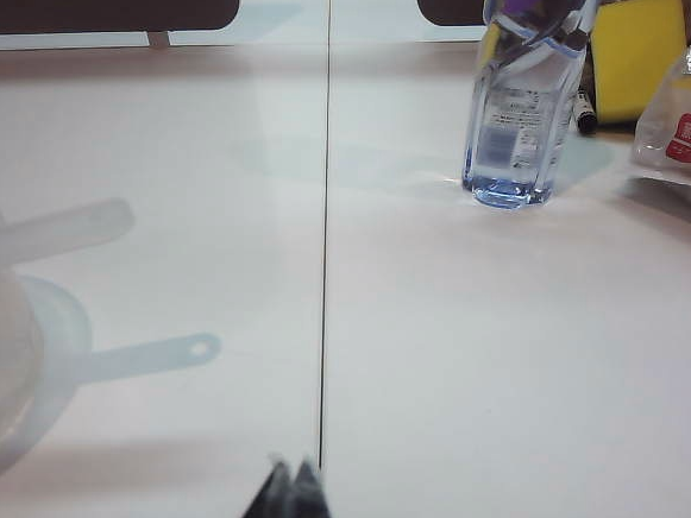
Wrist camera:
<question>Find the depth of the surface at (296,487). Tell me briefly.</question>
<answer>Looks like 8.6 cm.</answer>
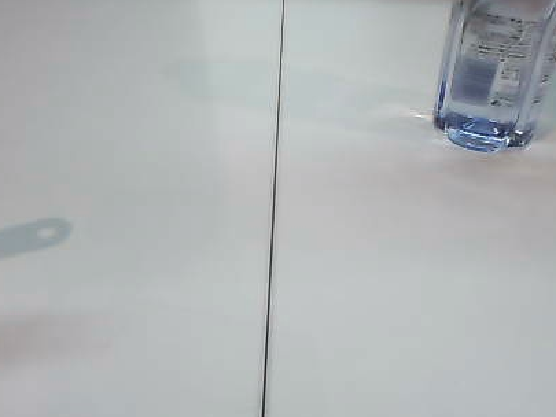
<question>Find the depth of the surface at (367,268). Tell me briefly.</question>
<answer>Looks like 28.7 cm.</answer>
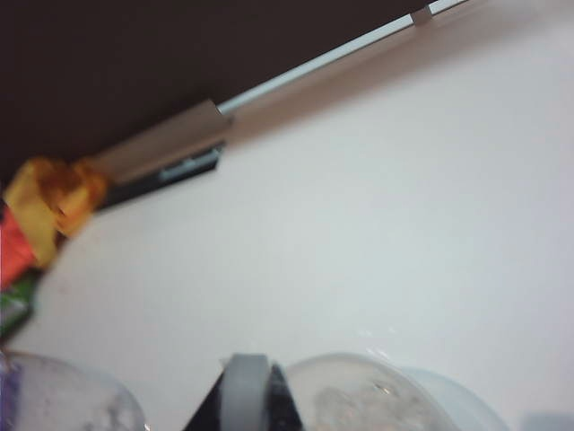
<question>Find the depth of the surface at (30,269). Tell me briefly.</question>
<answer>Looks like 79.3 cm.</answer>
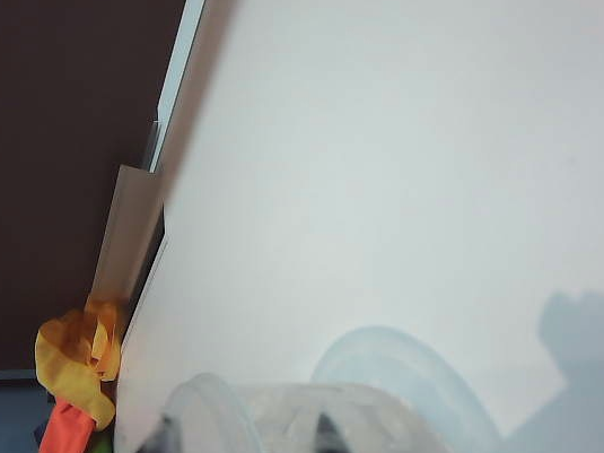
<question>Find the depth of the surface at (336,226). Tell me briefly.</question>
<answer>Looks like 25.2 cm.</answer>
